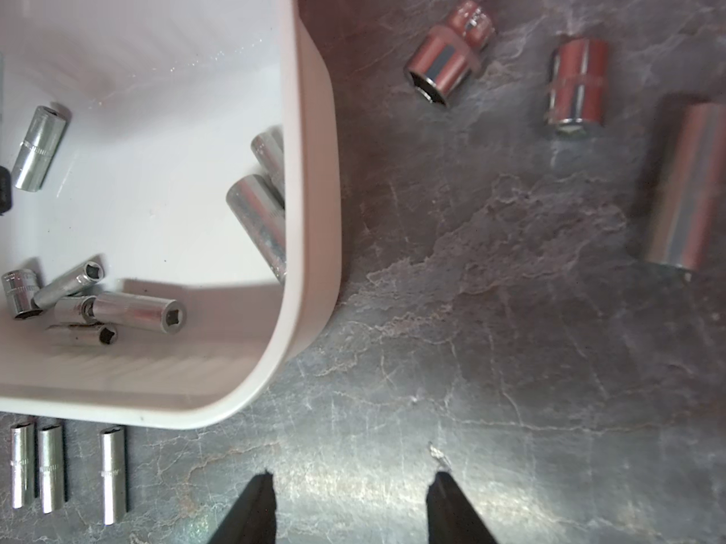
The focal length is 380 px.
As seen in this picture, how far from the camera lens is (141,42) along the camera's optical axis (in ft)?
0.611

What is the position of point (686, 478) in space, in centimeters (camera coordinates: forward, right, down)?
(13.4, 11.0, 6.6)

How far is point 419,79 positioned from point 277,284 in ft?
0.337

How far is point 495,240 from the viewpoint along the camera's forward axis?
155 millimetres

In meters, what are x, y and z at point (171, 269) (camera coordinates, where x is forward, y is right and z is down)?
(0.201, -0.103, -0.001)

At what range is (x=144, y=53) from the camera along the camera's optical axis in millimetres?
193

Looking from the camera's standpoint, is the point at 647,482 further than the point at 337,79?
No

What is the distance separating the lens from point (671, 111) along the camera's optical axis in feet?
0.454

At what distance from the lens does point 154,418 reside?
0.398ft

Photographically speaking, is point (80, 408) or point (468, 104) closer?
point (80, 408)

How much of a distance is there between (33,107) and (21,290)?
10.3 centimetres

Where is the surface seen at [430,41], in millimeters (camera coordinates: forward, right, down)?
(143, 24, -78)

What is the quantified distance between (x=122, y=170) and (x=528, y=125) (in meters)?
0.210

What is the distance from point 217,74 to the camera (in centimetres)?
19.5

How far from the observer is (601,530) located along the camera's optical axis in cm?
14.2

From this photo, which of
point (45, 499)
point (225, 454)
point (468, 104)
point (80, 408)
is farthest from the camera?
point (45, 499)

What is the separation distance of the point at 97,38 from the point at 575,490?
277 mm

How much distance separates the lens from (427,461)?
0.161 meters

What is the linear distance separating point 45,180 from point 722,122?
1.079ft

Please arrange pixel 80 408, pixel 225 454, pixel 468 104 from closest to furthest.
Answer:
pixel 80 408 → pixel 468 104 → pixel 225 454

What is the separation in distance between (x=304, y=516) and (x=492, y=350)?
0.113 m

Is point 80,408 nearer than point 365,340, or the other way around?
point 80,408

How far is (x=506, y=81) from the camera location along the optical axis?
15.5 cm
